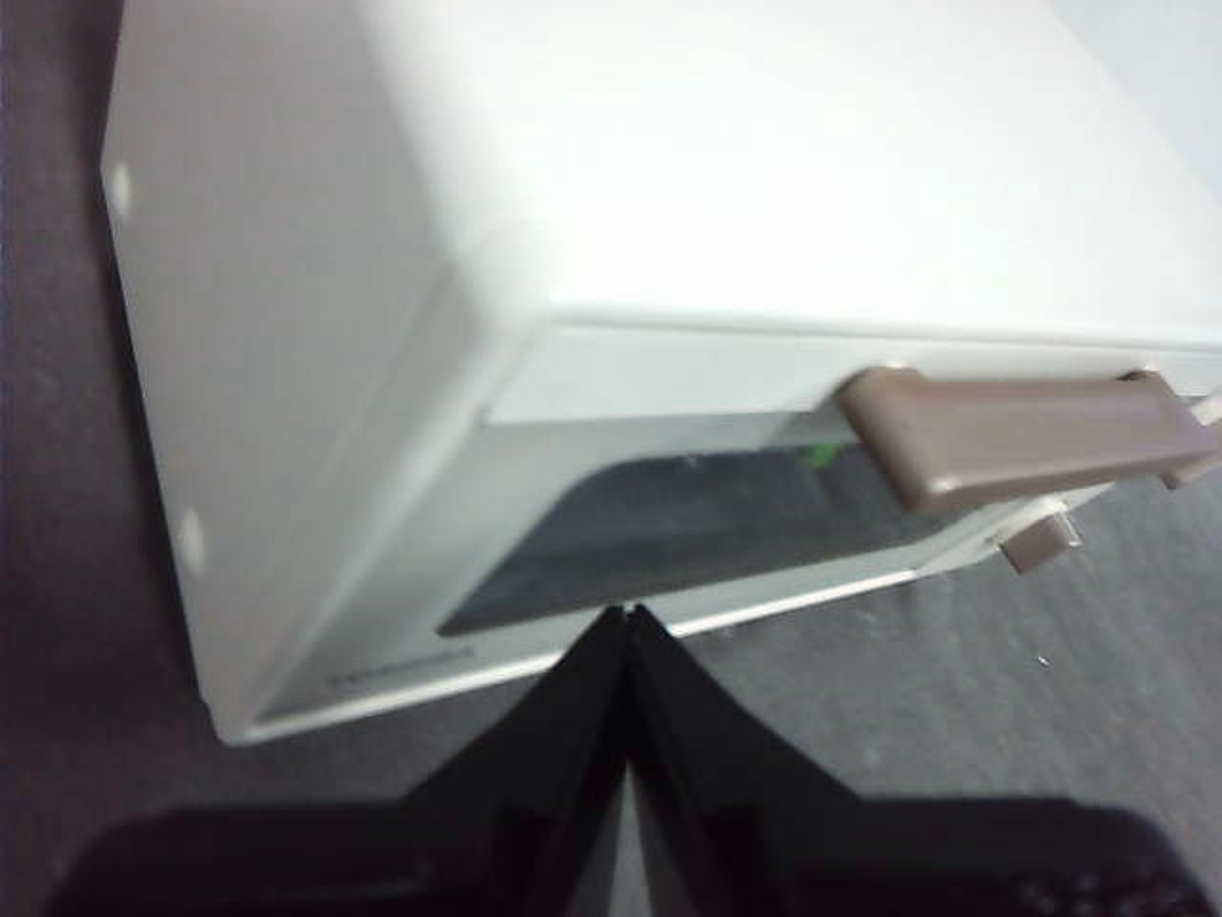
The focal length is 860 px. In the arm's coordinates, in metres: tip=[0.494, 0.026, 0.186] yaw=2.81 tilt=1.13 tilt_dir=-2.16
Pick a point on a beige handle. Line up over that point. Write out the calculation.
Beige handle: pixel (1033, 436)
Where the gripper would land: (349, 898)
Offset right in the picture: about 0.084 m
Offset up in the picture: about 0.055 m
Picture right, in the arm's axes = (cos(yaw), sin(yaw)) = (cos(2.81), sin(2.81)) = (-0.946, 0.326)
Picture up, in the arm's axes = (-sin(yaw), cos(yaw)) = (-0.326, -0.946)
Move = offset right * picture right + offset up * picture up = 0.084 * (-0.946, 0.326) + 0.055 * (-0.326, -0.946) = (-0.097, -0.025) m
Goal = tip + move = (0.494, 0.026) + (-0.097, -0.025) = (0.397, 0.001) m
Distance to move = sqrt((-0.097)^2 + (-0.025)^2) = 0.100 m
Lined up already (within 0.02 m)? 0.100 >= 0.02, so no
